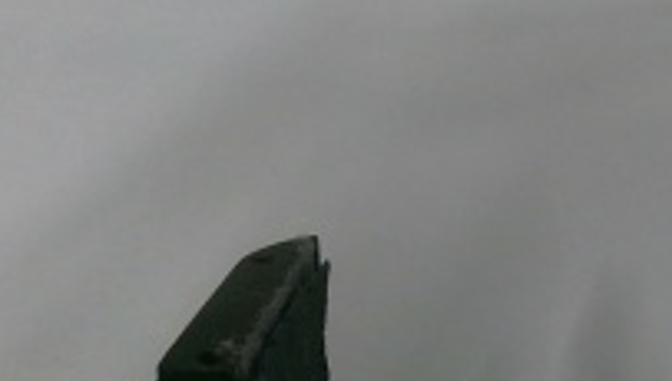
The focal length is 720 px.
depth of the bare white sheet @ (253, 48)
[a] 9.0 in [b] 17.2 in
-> [a] 9.0 in
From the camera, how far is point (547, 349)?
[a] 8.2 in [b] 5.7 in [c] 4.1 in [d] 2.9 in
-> [b] 5.7 in
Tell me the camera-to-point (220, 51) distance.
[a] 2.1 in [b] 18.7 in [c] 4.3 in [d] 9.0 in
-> [d] 9.0 in
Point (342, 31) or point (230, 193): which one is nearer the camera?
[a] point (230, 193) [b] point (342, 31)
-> [a] point (230, 193)
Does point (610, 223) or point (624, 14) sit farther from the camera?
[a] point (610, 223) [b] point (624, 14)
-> [b] point (624, 14)
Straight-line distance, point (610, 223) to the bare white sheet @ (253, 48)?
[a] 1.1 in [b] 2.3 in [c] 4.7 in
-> [c] 4.7 in
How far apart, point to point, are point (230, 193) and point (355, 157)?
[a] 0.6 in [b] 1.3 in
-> [b] 1.3 in
